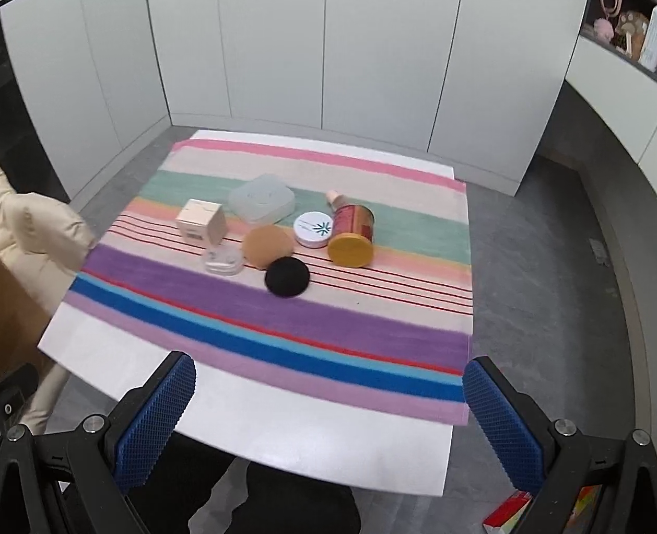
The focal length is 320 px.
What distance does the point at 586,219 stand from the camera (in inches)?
47.98

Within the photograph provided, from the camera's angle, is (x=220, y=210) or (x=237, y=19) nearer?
(x=220, y=210)

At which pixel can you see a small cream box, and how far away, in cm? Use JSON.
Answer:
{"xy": [201, 220], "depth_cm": 38.8}

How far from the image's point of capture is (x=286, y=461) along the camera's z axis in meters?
0.27

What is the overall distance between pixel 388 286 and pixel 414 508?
60.7 centimetres

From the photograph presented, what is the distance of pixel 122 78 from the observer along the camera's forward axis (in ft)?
3.52

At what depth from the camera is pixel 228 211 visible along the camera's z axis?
47.0 centimetres

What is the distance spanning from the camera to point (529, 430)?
0.204 ft

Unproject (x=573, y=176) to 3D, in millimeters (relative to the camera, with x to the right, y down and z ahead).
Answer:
(1454, -532, 1443)

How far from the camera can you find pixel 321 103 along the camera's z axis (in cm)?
123.1

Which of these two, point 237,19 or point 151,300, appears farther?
point 237,19

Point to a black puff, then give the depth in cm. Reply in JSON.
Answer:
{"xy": [288, 276], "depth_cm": 39.0}

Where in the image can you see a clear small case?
[222,262]

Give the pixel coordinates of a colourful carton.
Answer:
(508, 515)

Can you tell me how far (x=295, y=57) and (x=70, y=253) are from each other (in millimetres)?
1103

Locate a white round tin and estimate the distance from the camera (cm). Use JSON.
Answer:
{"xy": [313, 229], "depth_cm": 43.1}

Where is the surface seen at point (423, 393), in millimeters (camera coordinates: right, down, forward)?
(102, 135, 317)

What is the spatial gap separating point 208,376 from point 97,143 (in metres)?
1.37

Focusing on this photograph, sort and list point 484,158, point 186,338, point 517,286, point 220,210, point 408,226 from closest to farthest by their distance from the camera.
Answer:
point 186,338 < point 220,210 < point 408,226 < point 517,286 < point 484,158

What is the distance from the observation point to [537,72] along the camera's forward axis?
0.81m

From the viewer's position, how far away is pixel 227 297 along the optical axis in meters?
0.38

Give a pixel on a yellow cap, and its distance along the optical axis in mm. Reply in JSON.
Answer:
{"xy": [352, 238], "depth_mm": 375}

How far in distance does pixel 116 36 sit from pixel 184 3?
1.106 ft
